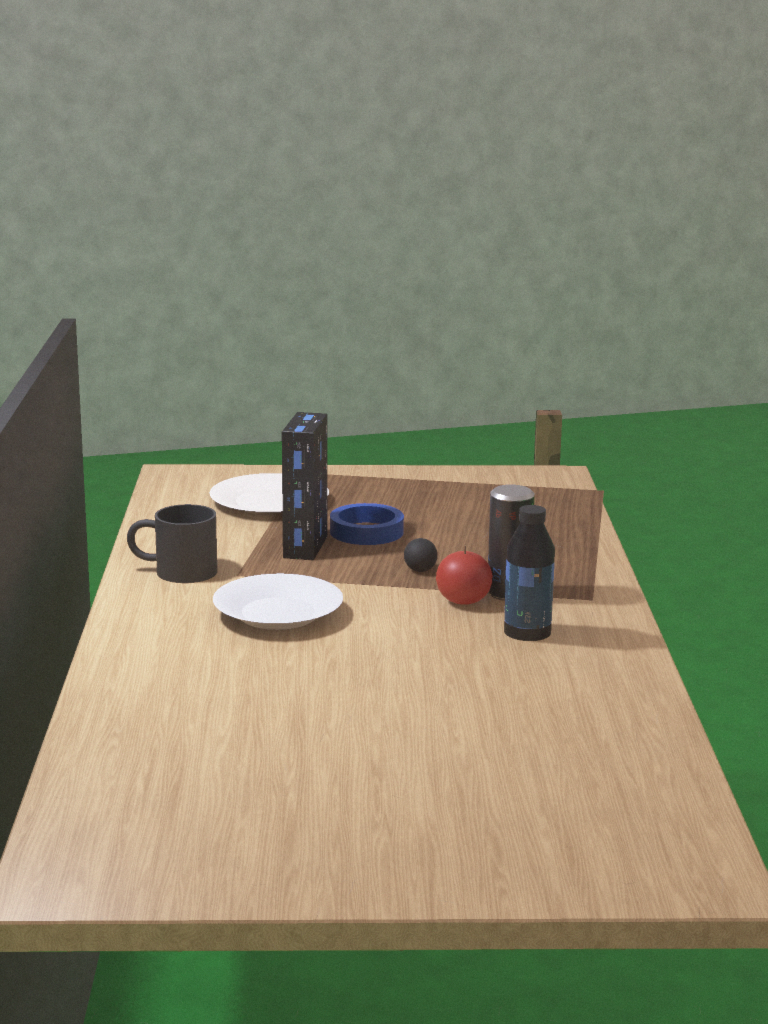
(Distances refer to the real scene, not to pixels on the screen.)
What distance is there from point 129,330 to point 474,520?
3026 millimetres

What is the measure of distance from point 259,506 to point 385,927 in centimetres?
103.3

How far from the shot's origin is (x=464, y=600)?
201.1 centimetres

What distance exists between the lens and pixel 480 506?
2.372m

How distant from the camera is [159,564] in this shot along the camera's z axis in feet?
6.882

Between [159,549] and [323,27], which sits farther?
[323,27]

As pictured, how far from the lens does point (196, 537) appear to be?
6.796ft

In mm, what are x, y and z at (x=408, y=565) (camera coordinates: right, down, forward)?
(31, 67, 2122)

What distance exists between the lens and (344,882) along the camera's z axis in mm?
1445

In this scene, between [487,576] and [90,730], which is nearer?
[90,730]

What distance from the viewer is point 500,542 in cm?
201.9

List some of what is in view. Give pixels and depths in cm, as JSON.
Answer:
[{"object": "ball", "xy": [420, 555], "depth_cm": 210.7}, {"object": "plate", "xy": [277, 600], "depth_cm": 202.8}]

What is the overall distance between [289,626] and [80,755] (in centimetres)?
36.3

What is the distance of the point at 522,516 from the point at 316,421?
372mm

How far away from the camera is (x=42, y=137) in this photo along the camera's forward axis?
16.043 feet

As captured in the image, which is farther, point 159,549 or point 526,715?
point 159,549

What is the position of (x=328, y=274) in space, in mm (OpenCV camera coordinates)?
(-174, -743, 5280)

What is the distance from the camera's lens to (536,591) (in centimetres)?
191.2
